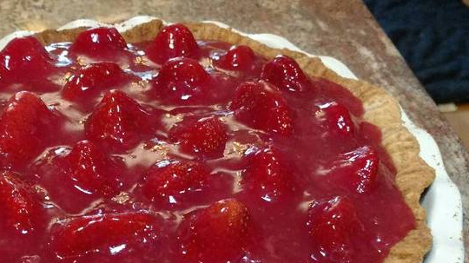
The pie at (140,228) has a depth from the camera of 398 mm.
In the comparison between the spot at pixel (248,122) and the sliced strawberry at (105,233), the closer to the camera is the sliced strawberry at (105,233).
From where the picture was taken, the spot at pixel (207,190) is about 423 mm away.
Along the camera's viewing axis, the spot at pixel (399,221) is 424 mm out.
The spot at pixel (212,225) appears at a camera distance of 389 mm.
